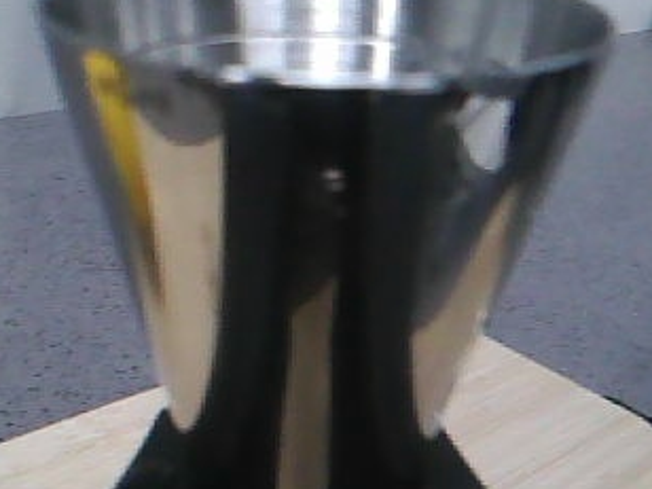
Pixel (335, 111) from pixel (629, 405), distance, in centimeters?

35.4 cm

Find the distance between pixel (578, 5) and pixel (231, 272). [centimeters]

4.1 cm

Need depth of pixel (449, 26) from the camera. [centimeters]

10.4 cm

